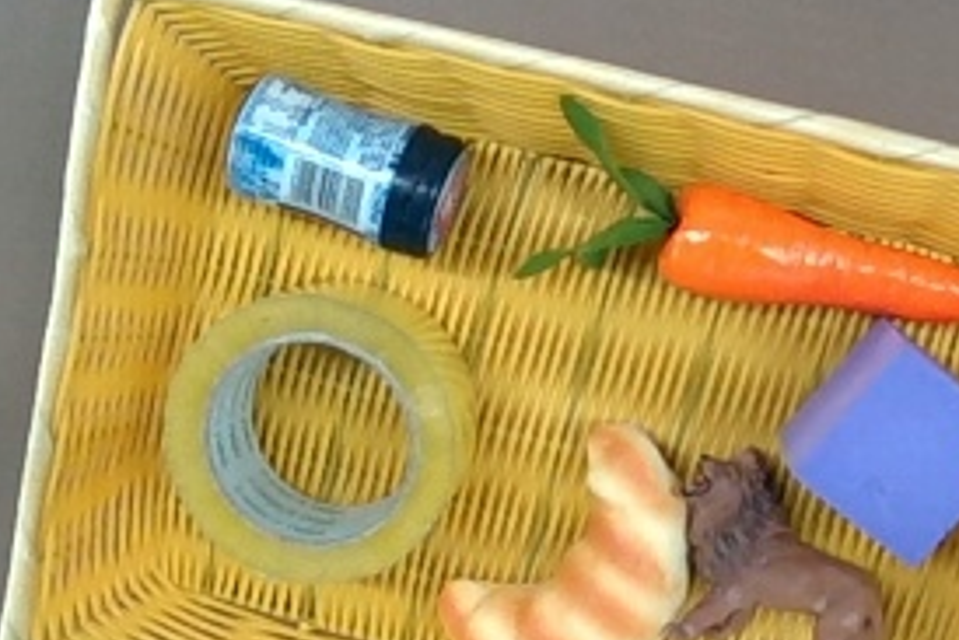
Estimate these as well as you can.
Question: the tape at (274, 526), width
Report lengths in centimetres. Reply in plain English.
Answer: The tape at (274, 526) is roughly 11.3 cm across.

Question: Please give distance of the carrot at (740, 246) from the tape at (274, 526). Report lengths in centimetres. Reply in plain English.
Answer: The estimated distance from the tape at (274, 526) to the carrot at (740, 246) is 20.6 cm.

